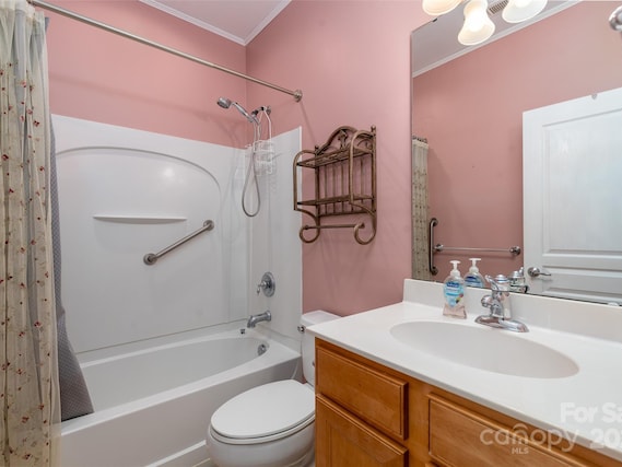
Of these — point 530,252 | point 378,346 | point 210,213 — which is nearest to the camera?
point 378,346

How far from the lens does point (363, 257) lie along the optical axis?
148cm

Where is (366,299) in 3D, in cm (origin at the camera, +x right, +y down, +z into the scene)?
(28, 33, 146)

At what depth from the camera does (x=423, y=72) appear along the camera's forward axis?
121 centimetres

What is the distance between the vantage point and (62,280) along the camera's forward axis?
1.73 meters

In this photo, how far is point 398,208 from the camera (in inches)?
52.2

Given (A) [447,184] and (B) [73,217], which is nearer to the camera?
(A) [447,184]

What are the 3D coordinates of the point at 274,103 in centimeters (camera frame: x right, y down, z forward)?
(-25, -91, 208)

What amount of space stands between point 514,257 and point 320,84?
1.35 m

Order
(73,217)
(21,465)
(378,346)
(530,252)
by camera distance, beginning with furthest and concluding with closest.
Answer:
(73,217) > (21,465) > (530,252) > (378,346)

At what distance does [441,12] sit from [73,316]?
2.34 meters

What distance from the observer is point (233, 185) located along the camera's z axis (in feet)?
7.74

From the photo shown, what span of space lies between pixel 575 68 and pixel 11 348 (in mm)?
2128

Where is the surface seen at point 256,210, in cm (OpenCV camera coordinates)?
(-42, -18, 231)

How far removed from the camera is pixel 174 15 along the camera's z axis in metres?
2.07

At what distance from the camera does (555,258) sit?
0.90m

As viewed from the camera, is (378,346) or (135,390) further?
(135,390)

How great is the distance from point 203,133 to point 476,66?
1806mm

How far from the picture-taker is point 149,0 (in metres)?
1.96

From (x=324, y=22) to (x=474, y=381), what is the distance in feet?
6.10

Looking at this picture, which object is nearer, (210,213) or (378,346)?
(378,346)

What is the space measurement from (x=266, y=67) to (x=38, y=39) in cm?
129

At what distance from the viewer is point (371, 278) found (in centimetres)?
144
